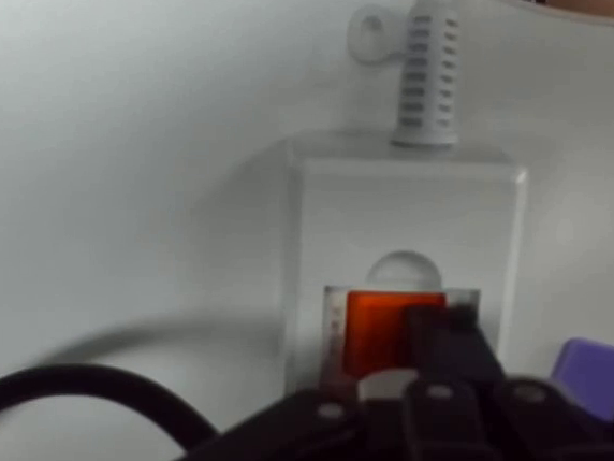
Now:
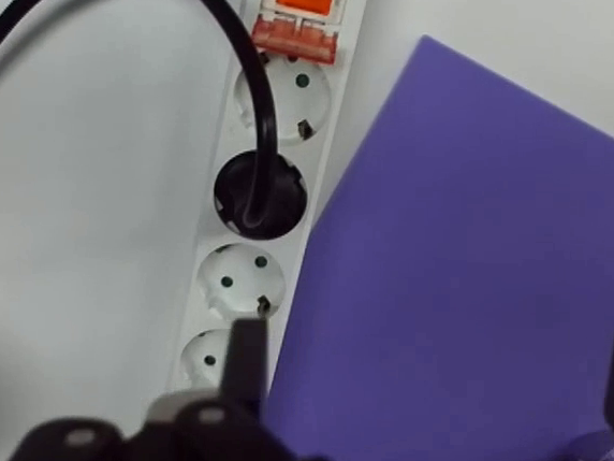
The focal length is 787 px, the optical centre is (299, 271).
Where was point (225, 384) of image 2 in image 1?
on the gripper
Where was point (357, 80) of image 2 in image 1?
hidden
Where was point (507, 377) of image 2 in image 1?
out of view
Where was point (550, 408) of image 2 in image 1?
out of view
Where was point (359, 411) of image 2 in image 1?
out of view
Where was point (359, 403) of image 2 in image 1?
out of view
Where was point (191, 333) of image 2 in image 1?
out of view
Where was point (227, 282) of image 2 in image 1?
out of view
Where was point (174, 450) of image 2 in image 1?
on the gripper
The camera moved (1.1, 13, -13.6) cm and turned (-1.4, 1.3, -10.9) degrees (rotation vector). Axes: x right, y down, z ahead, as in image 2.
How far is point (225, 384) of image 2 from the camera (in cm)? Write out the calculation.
Match in image 1: it moves with the camera, so can't triangulate
Estimated depth ≈ 13.4 cm
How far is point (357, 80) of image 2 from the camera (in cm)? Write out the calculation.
Match in image 1: hidden, so can't triangulate
Estimated depth ≈ 35.7 cm
